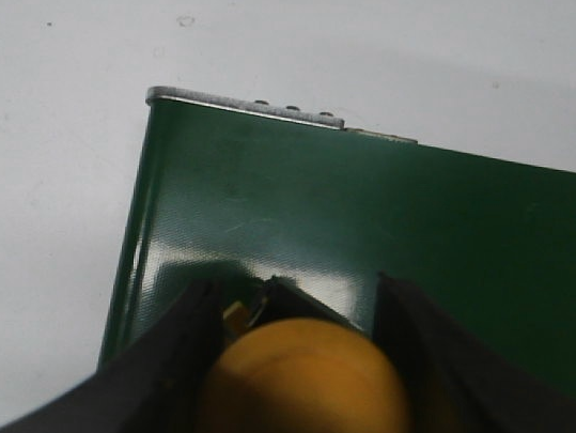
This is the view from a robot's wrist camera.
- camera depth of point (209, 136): 21 centimeters
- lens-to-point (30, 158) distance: 27 centimeters
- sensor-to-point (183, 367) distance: 8 centimeters
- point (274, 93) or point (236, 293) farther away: point (274, 93)
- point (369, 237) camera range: 21 centimeters
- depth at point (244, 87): 28 centimeters
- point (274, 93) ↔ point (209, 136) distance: 9 centimeters
